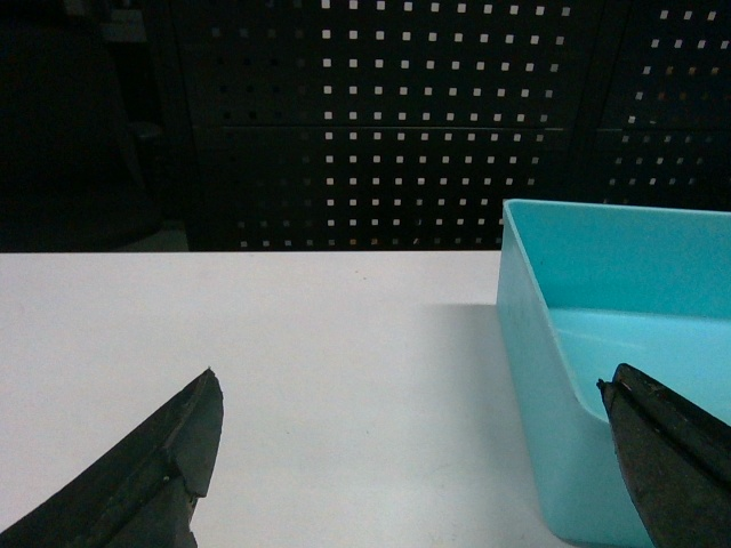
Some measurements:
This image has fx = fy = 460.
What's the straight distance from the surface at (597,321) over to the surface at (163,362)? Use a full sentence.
The real-world distance between the surface at (597,321) and the surface at (163,362) is approximately 37.1 cm.
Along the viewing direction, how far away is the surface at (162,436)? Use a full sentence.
The scene depth at the surface at (162,436) is 7.6 cm.
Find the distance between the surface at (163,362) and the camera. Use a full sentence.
The camera sees the surface at (163,362) at a depth of 37.1 cm.
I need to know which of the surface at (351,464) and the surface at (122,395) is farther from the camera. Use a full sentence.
Between the surface at (351,464) and the surface at (122,395), the more distant from the lens is the surface at (122,395).
